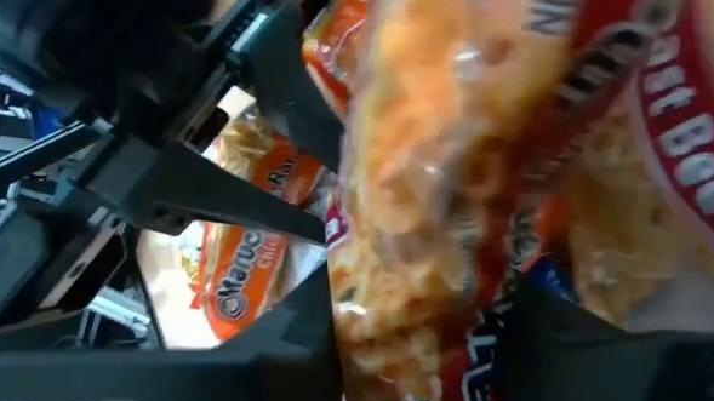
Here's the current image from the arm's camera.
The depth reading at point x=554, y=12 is 52 mm.
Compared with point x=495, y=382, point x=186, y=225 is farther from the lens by 66 mm.
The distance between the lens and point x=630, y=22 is 53 mm.
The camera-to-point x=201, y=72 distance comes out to 140 mm.
